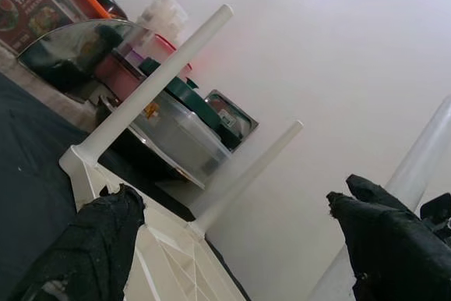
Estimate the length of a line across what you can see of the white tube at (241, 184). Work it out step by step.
Actual size ≈ 37.6 cm
Endpoints: (197, 229), (302, 124)
Size in pixels = sqrt((302 - 197)^2 + (229 - 124)^2) = 148 px
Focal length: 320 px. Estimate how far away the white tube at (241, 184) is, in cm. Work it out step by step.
Depth = focal length * actual size / size in pixels = 320 * 37.6 / 148 = 81.3 cm
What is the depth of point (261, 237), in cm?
91.7
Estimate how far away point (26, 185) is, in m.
0.41
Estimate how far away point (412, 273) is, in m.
0.07
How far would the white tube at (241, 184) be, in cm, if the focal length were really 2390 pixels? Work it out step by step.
Depth = focal length * actual size / size in pixels = 2390 * 37.6 / 148 = 607.2 cm
